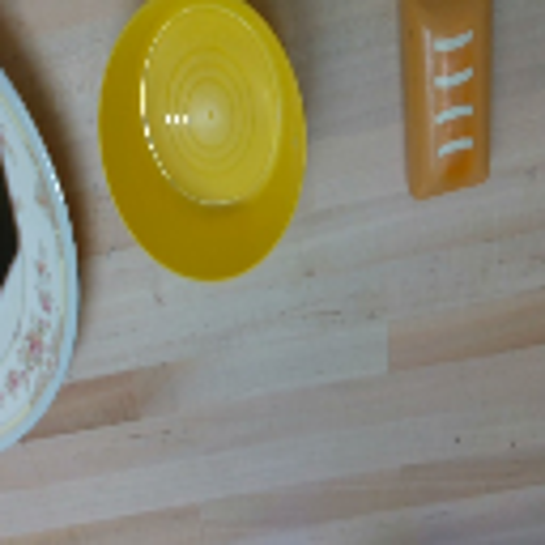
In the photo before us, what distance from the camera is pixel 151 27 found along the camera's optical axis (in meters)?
0.312

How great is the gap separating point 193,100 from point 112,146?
0.054 meters

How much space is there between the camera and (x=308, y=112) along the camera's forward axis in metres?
0.327

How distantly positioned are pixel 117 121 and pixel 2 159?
0.276 feet

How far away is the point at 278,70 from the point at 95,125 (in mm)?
121

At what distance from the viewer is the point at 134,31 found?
306 millimetres

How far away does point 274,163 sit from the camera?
0.334 m

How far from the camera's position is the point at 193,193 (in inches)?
13.46

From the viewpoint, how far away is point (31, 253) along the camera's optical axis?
363 millimetres

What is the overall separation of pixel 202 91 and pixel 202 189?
46 mm

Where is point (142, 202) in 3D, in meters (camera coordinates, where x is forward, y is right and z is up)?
(0.331, -0.082, 0.032)

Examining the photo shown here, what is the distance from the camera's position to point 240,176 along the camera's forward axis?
33.8 centimetres

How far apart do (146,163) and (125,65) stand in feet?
0.151

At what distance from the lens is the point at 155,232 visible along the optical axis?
331 mm

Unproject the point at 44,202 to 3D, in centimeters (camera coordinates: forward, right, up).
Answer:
(34.5, -14.9, 3.4)

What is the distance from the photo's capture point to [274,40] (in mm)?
305

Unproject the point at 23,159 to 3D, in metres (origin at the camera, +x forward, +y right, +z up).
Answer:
(0.339, -0.159, 0.053)
